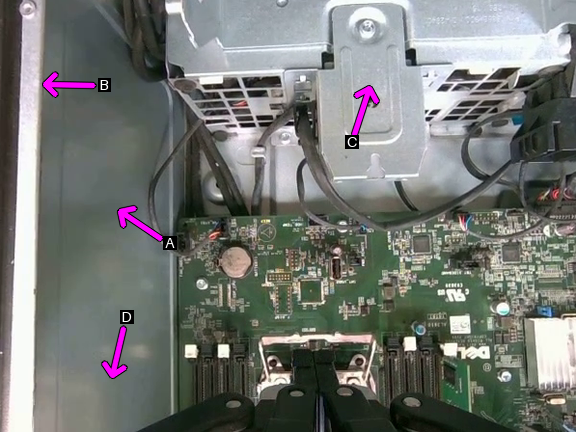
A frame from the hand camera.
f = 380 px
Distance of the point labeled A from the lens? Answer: 186mm
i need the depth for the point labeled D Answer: 172mm
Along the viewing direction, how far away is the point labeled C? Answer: 178mm
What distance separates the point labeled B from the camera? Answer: 130mm
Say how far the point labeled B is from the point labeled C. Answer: 130mm
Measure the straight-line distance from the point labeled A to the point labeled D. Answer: 76mm
